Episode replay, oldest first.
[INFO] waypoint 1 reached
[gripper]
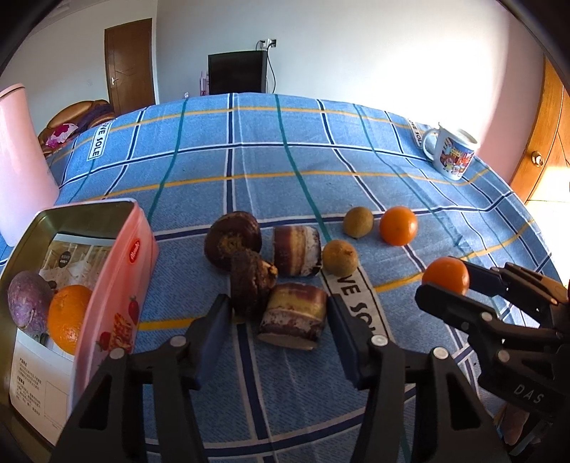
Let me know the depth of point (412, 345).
approximately 11.7cm

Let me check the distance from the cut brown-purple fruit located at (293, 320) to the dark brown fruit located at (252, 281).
approximately 2.8cm

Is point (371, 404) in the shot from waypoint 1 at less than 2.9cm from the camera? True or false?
false

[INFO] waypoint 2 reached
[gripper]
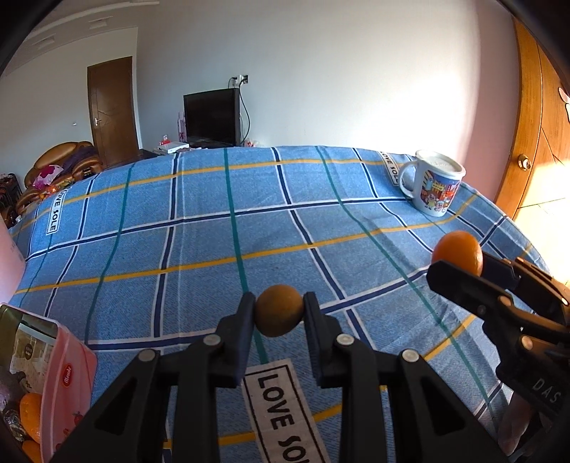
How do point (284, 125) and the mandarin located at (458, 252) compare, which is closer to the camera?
the mandarin located at (458, 252)

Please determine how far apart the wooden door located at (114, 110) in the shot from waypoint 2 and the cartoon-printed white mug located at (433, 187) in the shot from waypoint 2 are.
approximately 446.6cm

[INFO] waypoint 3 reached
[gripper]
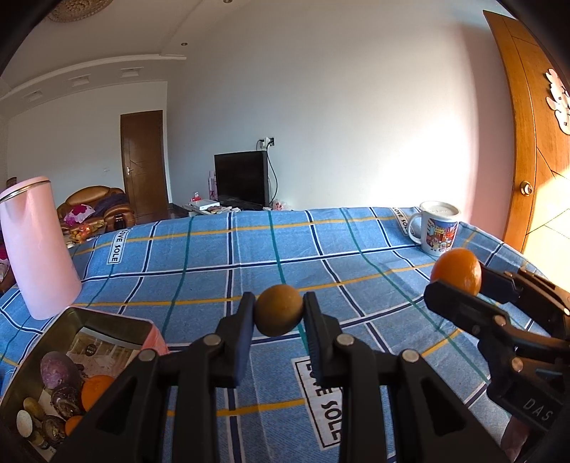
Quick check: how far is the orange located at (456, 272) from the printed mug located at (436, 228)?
approximately 33.5cm

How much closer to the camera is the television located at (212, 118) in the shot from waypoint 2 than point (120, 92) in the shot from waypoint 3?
103.2cm

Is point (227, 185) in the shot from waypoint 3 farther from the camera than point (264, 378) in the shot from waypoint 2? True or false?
true

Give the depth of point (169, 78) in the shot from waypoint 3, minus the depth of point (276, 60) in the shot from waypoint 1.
175.3cm

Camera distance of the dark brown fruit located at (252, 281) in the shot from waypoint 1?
approximately 10.7cm

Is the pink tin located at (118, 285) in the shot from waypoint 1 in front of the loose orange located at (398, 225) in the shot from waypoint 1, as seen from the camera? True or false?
true

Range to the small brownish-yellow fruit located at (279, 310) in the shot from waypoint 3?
approximately 10.4cm

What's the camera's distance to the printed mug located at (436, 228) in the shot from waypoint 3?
approximately 34.4cm

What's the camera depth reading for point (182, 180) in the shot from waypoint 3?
approximately 333.4cm

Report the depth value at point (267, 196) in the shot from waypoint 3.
approximately 162.9cm

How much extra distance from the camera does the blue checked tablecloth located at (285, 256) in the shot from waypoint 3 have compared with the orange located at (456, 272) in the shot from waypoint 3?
approximately 27.8cm

